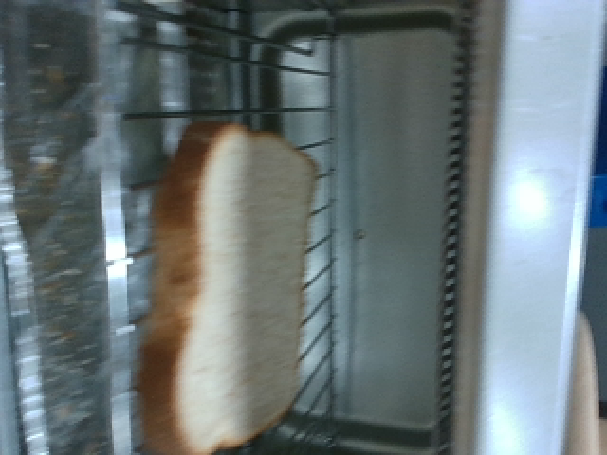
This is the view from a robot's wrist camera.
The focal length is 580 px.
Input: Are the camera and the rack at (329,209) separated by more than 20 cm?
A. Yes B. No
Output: A. Yes
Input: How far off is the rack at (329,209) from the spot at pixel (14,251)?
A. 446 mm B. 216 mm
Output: B. 216 mm
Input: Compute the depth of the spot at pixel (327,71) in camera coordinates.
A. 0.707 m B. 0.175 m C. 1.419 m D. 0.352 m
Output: D. 0.352 m
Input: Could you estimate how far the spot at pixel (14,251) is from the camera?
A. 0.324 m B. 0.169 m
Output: B. 0.169 m
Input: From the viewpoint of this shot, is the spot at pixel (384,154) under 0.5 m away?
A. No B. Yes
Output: B. Yes
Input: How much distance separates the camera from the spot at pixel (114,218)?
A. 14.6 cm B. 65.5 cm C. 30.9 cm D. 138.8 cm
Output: A. 14.6 cm
